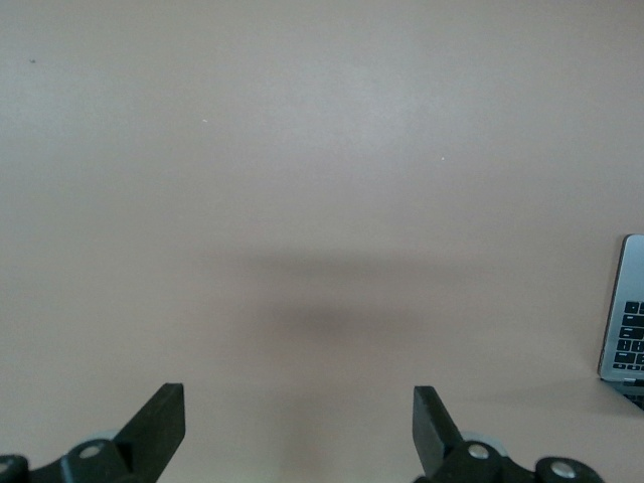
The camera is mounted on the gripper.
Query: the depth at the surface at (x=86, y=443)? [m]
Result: around 0.106 meters
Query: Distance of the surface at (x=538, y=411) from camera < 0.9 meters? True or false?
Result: true
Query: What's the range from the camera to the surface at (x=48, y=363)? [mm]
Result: around 628 millimeters
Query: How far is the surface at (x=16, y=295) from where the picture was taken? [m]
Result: around 0.610 meters
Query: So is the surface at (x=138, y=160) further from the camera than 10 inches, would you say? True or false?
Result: true
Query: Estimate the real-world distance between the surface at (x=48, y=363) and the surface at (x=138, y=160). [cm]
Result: around 37.0 centimeters
